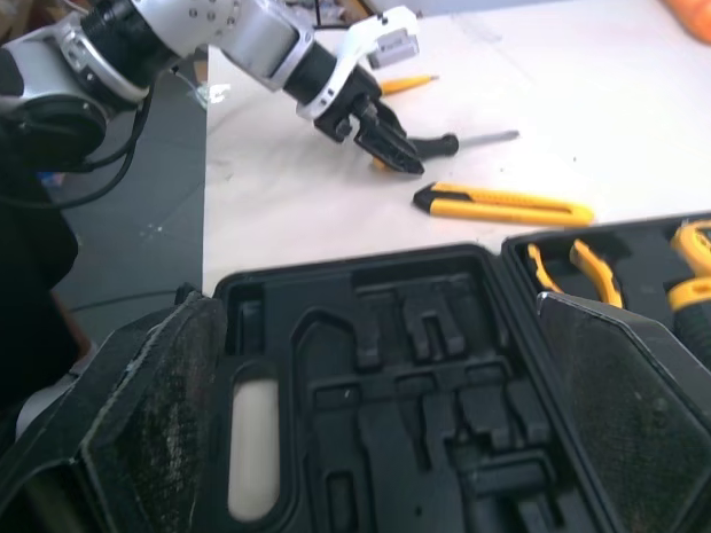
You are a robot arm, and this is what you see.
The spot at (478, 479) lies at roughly 22.1 cm from the camera.
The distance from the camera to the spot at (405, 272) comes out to 31.2 cm.
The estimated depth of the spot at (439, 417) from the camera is 23.8 cm.
